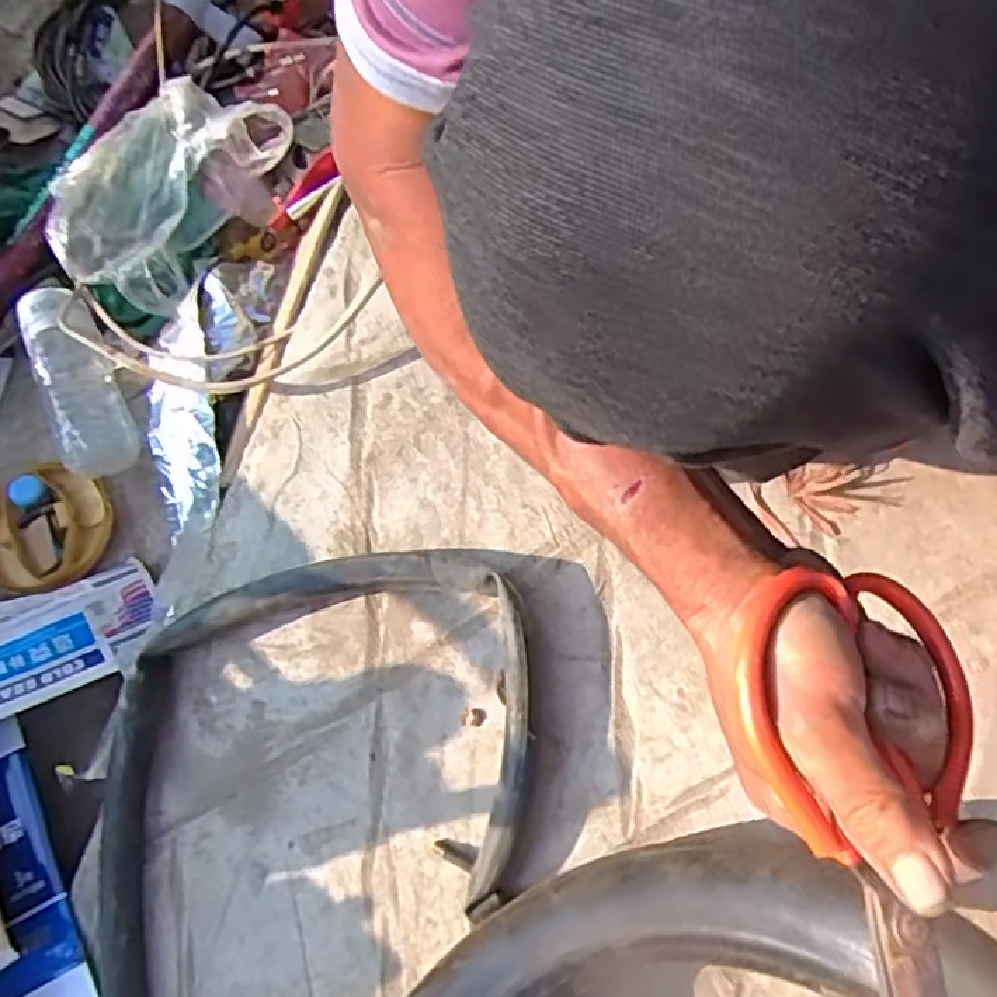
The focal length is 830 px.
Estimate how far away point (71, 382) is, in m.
0.771
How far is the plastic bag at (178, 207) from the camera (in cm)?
82.3
